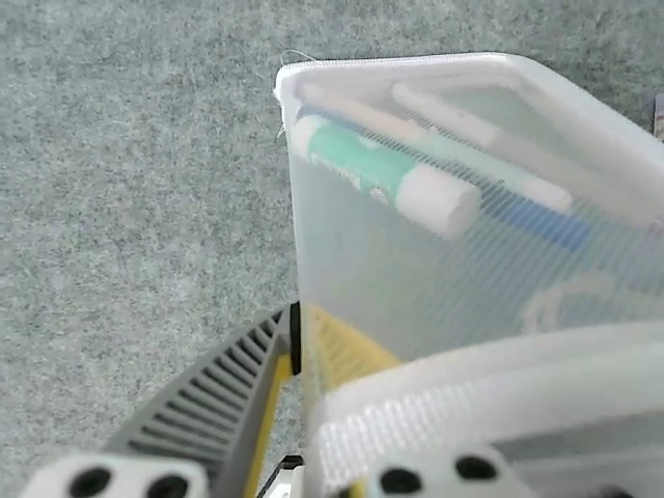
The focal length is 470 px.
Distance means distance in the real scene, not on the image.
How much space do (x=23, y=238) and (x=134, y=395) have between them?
104 mm

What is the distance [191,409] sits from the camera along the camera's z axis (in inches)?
3.13

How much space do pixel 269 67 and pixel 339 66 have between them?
37mm

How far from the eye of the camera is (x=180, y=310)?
25.7 centimetres

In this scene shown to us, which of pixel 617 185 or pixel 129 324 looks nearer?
pixel 617 185

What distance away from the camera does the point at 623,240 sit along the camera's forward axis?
181mm

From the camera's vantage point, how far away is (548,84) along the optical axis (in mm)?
210

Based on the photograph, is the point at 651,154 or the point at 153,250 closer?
the point at 651,154

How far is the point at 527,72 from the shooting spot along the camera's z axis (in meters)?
0.22

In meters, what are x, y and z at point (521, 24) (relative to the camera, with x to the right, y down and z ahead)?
(0.100, -0.109, 0.236)

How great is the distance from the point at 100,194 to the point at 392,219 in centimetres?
16.0

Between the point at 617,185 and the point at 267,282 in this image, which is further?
the point at 267,282

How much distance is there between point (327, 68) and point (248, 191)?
0.240 ft

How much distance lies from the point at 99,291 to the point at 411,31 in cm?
21.2

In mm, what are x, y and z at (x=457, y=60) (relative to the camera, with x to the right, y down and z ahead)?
(63, -84, 220)

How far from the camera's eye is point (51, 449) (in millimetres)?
266

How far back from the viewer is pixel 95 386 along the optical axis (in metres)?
0.26

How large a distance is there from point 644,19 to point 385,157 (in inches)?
6.70

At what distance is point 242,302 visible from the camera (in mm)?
256

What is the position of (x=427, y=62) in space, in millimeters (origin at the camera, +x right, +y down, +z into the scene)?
(49, -83, 218)

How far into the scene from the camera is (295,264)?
0.831 ft
